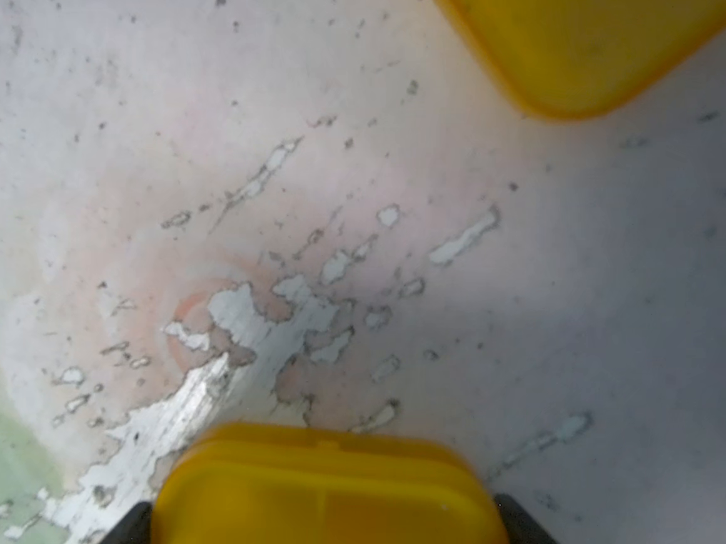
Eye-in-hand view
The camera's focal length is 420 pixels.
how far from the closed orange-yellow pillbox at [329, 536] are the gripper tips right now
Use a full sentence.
The Euclidean distance from the gripper fingertips to the closed orange-yellow pillbox at [329, 536] is 1.9 cm.
